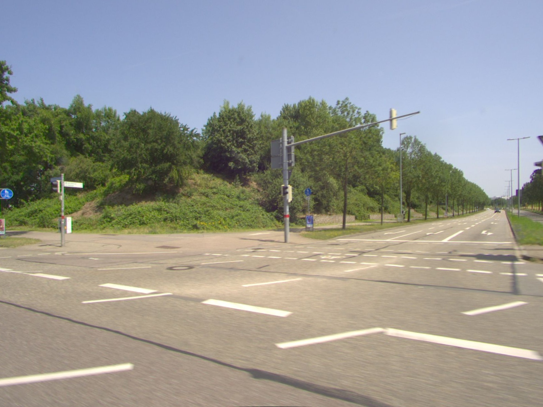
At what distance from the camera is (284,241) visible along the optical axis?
19.1 metres

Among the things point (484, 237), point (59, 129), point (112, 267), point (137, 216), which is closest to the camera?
point (112, 267)

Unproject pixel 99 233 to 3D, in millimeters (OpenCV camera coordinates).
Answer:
(-11761, 1970, 22763)

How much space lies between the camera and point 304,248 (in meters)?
14.9

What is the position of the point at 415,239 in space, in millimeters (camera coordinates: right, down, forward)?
(8235, 2006, 19012)

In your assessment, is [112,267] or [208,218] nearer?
[112,267]

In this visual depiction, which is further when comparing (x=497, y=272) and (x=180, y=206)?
(x=180, y=206)

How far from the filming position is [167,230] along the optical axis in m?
25.2

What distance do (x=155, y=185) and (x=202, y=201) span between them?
5.25m

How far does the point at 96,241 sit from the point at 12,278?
34.5 ft

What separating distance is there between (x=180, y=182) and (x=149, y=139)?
4.54 m

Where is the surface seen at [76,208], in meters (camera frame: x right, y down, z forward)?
(-18.53, 0.41, 31.61)

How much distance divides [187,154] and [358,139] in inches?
609

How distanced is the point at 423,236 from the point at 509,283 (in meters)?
14.7

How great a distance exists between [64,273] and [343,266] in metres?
7.49

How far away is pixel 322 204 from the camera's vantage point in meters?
46.0

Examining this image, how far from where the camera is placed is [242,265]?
9.80m

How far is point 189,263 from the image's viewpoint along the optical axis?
1056 cm

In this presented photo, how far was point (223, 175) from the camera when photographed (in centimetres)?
4079

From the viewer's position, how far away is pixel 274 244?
698 inches

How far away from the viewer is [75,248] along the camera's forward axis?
51.3 ft

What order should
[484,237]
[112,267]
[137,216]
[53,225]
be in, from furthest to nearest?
1. [53,225]
2. [137,216]
3. [484,237]
4. [112,267]

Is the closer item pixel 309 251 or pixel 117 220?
pixel 309 251
